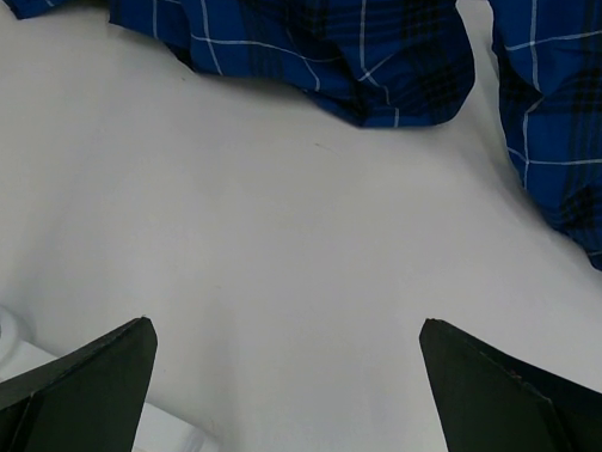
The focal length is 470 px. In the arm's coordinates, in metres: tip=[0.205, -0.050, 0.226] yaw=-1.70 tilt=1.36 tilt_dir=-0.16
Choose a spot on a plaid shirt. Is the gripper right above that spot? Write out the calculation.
Plaid shirt: pixel (366, 42)
Where the gripper would land: (247, 438)
Offset right in the picture ~ 0.086 m
Offset up in the picture ~ 0.351 m
Picture right, in the arm's axes = (cos(yaw), sin(yaw)) = (cos(-1.70), sin(-1.70)) = (-0.129, -0.992)
Picture up, in the arm's axes = (-sin(yaw), cos(yaw)) = (0.992, -0.129)
Move = offset right * picture right + offset up * picture up = 0.086 * (-0.129, -0.992) + 0.351 * (0.992, -0.129) = (0.337, -0.131) m
New position = tip + move = (0.205, -0.050) + (0.337, -0.131) = (0.542, -0.181) m
Length of the move = sqrt(0.337**2 + (-0.131)**2) = 0.362 m
Lined up (within 0.02 m)? 0.362 >= 0.02, so no
